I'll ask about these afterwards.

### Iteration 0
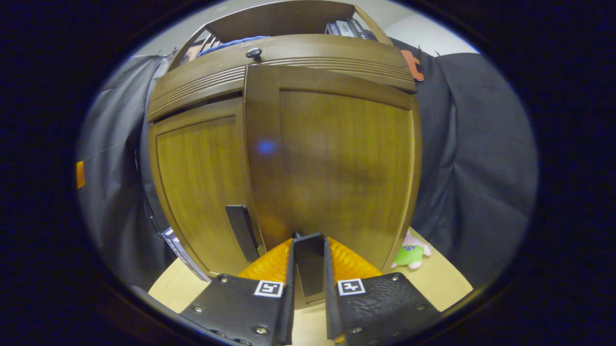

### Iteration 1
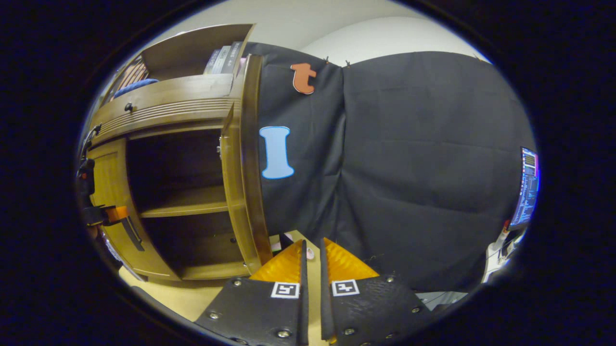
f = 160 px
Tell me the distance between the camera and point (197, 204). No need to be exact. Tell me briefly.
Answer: The camera is 304 mm from point (197, 204).
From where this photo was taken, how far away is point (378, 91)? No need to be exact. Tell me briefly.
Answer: About 703 mm from the camera.
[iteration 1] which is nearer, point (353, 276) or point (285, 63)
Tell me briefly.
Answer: Point (353, 276) is nearer the lens.
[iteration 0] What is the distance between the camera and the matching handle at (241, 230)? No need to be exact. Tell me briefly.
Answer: Around 214 mm.
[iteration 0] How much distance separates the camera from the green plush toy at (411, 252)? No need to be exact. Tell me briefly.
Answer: It's roughly 391 mm from the lens.
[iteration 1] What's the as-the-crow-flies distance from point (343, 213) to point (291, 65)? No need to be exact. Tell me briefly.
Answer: About 1202 mm apart.
